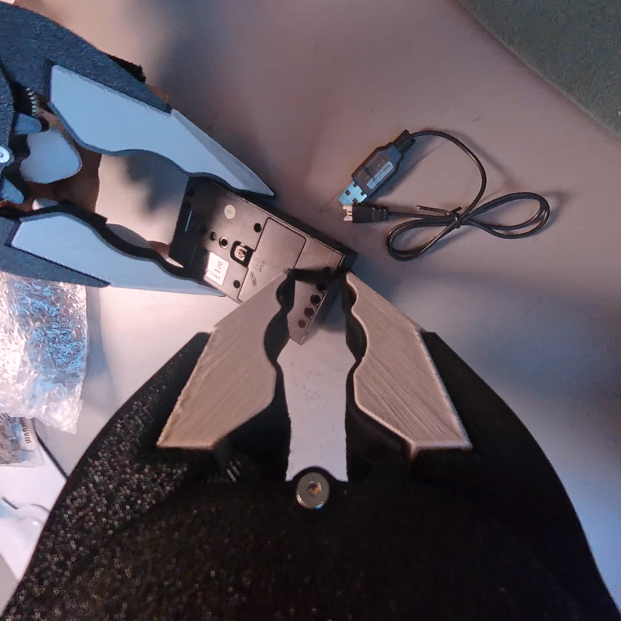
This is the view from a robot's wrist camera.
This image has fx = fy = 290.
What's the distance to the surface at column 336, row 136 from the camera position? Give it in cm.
Maybe 16.5 cm.

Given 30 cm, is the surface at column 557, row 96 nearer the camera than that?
Yep

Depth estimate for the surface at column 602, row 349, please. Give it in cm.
About 13.7 cm from the camera.

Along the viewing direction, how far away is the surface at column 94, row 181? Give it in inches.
7.3 in, roughly.

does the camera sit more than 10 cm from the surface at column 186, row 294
Yep

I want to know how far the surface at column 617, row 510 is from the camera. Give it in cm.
Estimated at 14.5 cm.

